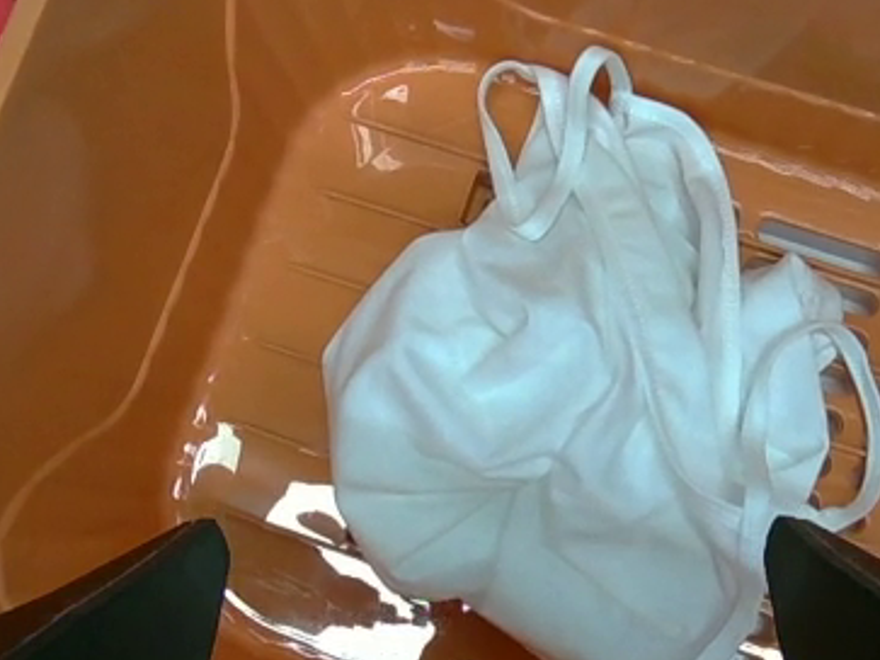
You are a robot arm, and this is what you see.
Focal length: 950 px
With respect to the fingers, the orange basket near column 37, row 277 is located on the left.
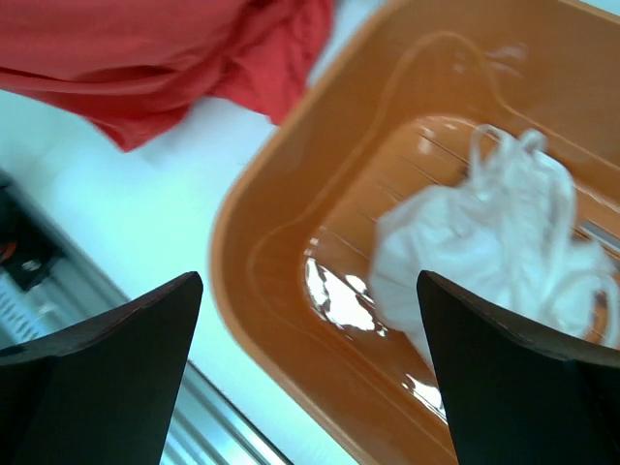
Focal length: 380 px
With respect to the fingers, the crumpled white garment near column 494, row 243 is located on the right.
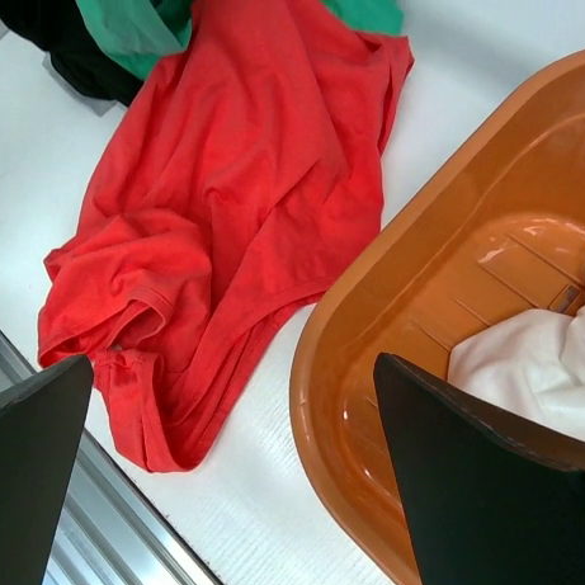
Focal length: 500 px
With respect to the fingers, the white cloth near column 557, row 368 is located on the right.
